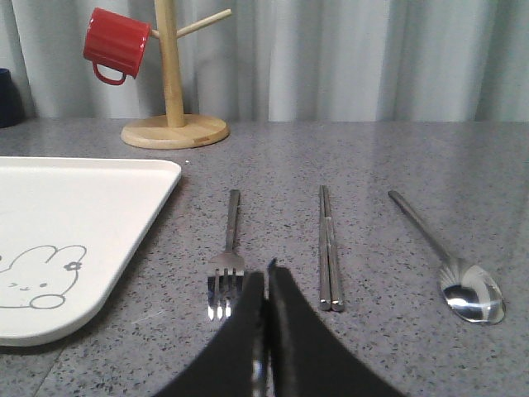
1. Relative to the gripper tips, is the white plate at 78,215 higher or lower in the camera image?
Higher
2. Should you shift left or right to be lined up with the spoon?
Right
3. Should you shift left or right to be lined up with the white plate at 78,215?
Left
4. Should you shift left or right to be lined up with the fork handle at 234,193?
Left
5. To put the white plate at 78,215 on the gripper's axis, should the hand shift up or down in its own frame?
Down
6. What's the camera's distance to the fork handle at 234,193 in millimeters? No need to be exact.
Approximately 398 mm
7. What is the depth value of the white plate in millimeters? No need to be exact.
Approximately 357 mm
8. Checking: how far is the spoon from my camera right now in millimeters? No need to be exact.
Approximately 254 mm
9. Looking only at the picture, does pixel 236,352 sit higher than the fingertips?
No
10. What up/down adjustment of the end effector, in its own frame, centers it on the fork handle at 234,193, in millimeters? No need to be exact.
73 mm down
